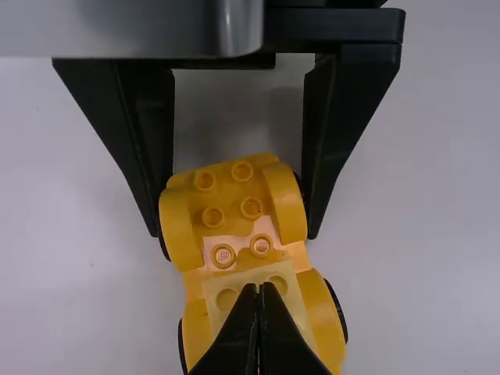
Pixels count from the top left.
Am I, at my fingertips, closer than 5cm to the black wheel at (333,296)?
Yes.
